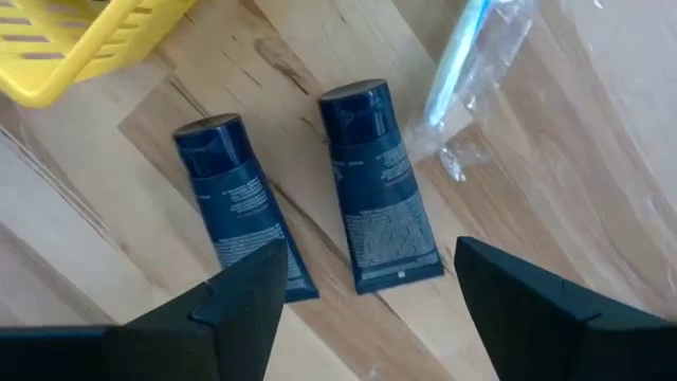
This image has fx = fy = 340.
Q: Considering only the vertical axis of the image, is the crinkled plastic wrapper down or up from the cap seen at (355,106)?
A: up
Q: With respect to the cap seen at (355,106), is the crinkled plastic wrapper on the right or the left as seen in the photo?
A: right
